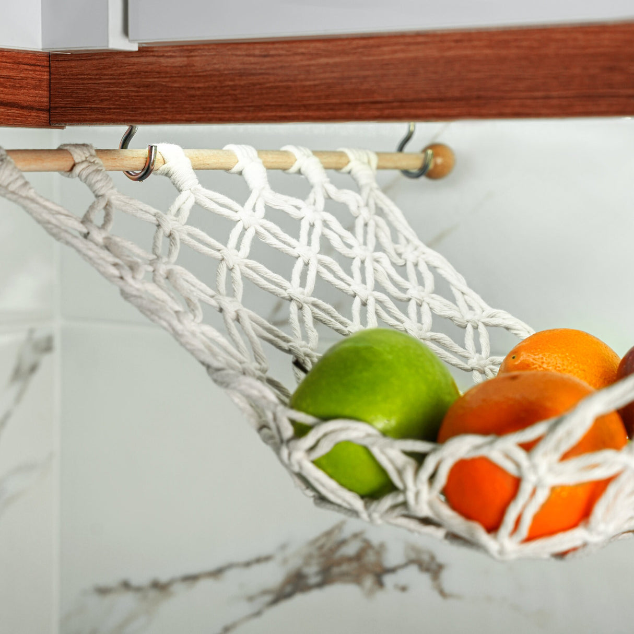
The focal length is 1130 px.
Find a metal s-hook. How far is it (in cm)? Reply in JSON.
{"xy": [148, 161], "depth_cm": 57.8}
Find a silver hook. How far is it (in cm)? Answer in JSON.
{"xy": [425, 157], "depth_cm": 78.2}
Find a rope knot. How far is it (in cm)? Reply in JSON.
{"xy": [307, 166], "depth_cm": 66.2}
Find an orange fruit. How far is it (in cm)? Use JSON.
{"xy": [513, 415], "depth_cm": 46.0}
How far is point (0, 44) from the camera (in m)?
0.51
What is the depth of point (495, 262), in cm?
81.1
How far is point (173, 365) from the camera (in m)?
0.96
